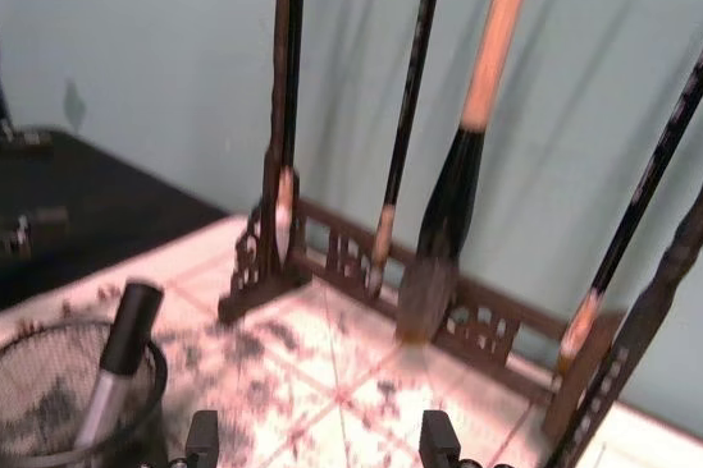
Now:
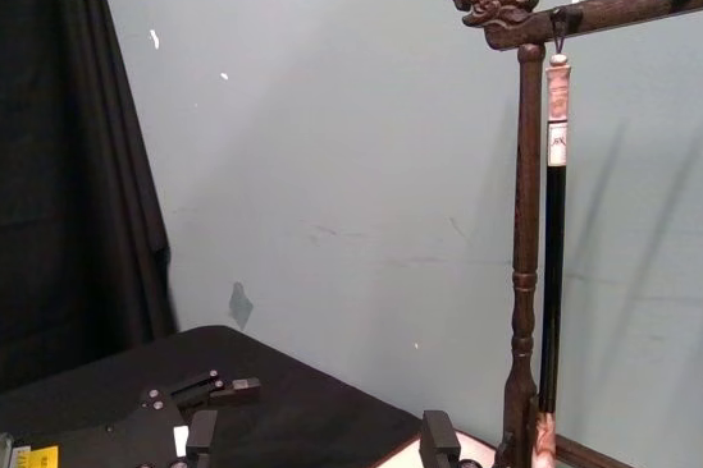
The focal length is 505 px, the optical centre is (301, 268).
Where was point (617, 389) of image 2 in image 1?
[369, 178]
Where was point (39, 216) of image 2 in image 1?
out of view
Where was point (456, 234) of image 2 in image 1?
[263, 35]
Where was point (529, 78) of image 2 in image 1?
out of view
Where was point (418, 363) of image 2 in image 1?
[228, 161]
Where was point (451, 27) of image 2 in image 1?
out of view
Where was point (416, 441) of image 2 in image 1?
[218, 225]
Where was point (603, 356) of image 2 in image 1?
[362, 150]
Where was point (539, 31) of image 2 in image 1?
out of view
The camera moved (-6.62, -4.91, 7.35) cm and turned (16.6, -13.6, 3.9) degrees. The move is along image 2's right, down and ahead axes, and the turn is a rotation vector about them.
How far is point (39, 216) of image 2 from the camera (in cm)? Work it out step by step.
Match in image 1: out of view, so can't triangulate
Depth ≈ 86.7 cm
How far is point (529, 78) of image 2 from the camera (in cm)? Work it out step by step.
Match in image 1: out of view, so can't triangulate
Depth ≈ 26.3 cm
